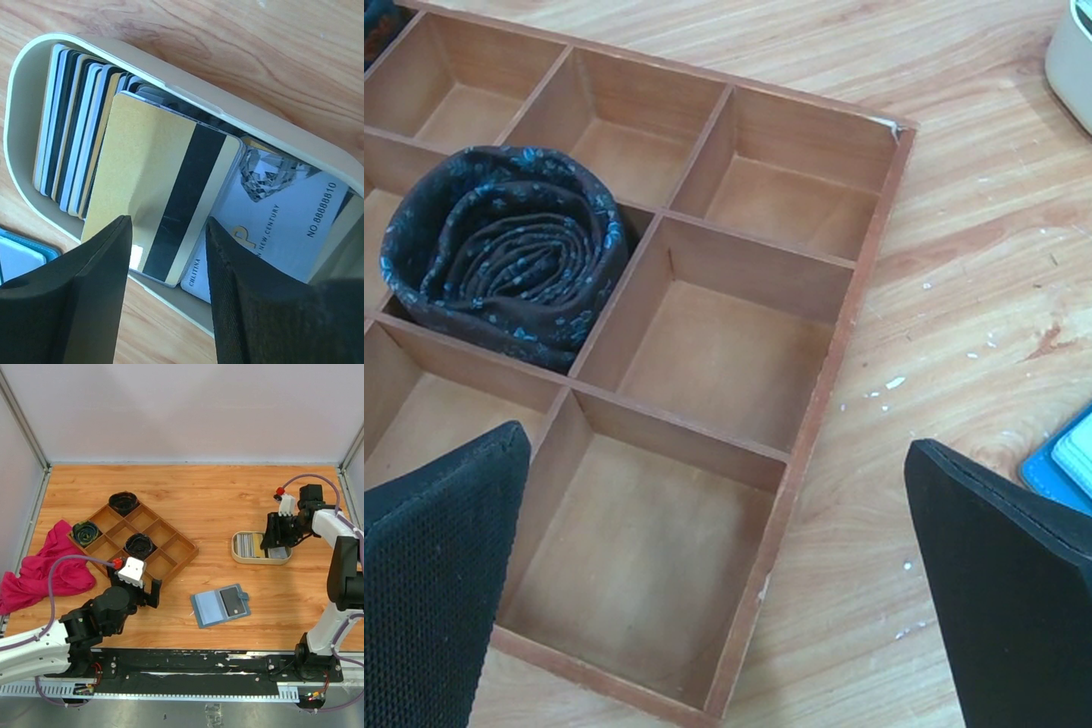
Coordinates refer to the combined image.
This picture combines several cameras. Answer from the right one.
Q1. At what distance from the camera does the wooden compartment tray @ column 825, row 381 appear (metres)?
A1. 0.23 metres

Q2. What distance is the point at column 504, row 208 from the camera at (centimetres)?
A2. 27 centimetres

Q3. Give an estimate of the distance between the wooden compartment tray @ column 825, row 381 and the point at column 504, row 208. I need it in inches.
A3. 6 inches

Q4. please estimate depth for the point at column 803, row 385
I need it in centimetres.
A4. 28 centimetres

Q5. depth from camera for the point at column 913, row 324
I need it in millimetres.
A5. 302 millimetres

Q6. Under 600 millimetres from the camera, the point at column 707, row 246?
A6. yes

